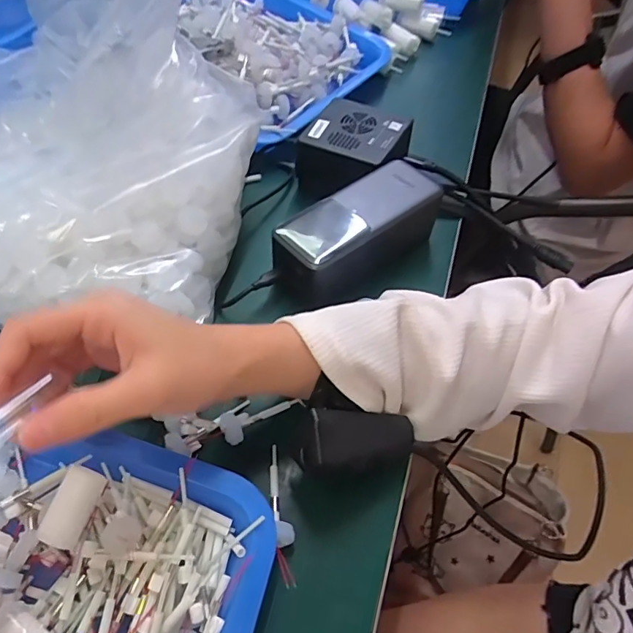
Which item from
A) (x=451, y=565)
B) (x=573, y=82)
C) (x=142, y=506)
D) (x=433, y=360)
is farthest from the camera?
(x=451, y=565)

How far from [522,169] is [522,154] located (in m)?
0.027

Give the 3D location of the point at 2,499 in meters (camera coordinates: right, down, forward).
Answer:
(-0.173, 0.101, 0.230)

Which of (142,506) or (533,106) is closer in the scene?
(142,506)

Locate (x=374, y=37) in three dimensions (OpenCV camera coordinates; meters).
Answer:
(0.057, -0.297, 0.585)

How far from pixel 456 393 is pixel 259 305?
162 mm

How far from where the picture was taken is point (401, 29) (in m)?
0.614

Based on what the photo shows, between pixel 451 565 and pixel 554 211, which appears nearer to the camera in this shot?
pixel 554 211

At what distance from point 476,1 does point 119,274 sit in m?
0.582

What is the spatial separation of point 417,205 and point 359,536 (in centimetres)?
23.9

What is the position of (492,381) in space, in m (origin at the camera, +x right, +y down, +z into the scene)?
(0.102, 0.042, 0.295)

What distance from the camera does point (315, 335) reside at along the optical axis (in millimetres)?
260

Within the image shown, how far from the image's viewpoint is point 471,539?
822 millimetres

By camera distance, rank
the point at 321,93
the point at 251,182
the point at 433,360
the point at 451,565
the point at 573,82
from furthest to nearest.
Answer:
the point at 451,565 → the point at 573,82 → the point at 321,93 → the point at 251,182 → the point at 433,360

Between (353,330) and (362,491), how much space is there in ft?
0.334

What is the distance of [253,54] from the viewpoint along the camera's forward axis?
498 mm

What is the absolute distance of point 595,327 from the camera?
285 millimetres

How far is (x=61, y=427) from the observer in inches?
7.31

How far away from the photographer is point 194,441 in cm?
29.0

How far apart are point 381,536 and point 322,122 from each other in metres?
0.337

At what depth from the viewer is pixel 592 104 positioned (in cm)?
66.3

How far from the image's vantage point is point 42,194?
29.6 centimetres

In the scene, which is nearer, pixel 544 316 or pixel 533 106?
pixel 544 316
